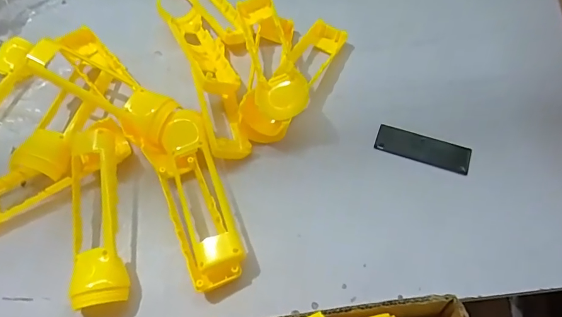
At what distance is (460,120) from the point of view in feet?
1.406

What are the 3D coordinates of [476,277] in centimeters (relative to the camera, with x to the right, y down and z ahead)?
(16.9, 10.3, 34.8)

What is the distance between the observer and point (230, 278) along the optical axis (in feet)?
1.137

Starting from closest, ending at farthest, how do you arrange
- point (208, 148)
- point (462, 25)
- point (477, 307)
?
1. point (208, 148)
2. point (462, 25)
3. point (477, 307)

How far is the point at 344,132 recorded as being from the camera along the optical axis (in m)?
0.420

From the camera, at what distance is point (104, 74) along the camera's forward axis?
1.490 feet

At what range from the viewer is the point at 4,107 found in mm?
463

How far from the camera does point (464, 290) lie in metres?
0.344

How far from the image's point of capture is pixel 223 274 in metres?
0.345

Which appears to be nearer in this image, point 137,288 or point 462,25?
point 137,288

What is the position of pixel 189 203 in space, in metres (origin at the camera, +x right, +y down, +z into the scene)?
(-0.090, 0.044, 0.396)

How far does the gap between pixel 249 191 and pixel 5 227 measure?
24.2 centimetres

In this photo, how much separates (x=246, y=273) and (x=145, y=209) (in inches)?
4.79

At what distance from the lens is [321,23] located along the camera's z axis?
472 millimetres

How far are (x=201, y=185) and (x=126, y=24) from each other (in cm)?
34.6

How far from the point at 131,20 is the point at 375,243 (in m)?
0.481

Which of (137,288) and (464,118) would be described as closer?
(137,288)

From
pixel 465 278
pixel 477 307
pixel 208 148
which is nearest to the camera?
pixel 465 278

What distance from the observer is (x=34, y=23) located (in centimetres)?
53.7

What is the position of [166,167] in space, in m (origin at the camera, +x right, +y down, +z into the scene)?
(-0.111, 0.009, 0.391)

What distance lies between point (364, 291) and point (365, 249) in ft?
0.120

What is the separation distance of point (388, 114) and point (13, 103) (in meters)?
0.430

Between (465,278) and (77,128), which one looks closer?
(465,278)
